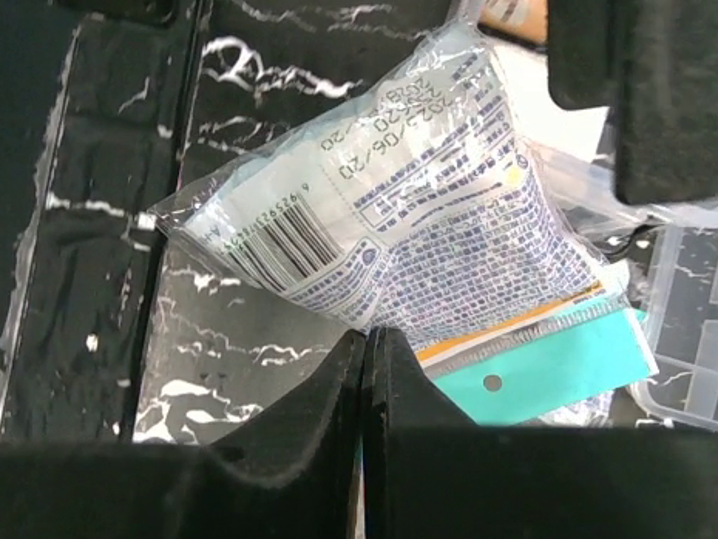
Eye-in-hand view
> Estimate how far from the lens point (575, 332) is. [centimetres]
Along the camera's viewing axis, point (575, 332) is 14.2 centimetres out.
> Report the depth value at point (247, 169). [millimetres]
Point (247, 169) appears at a camera distance of 122 millimetres.
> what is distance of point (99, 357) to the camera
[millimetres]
The z-distance from the camera to point (99, 357) is 354 millimetres.
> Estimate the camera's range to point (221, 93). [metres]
Along the camera's viewing axis, point (221, 93) is 0.369 metres out.
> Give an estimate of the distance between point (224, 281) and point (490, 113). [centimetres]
From point (224, 281) to point (490, 113) it is 26.9 centimetres.
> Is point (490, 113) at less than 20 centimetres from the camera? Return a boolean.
true
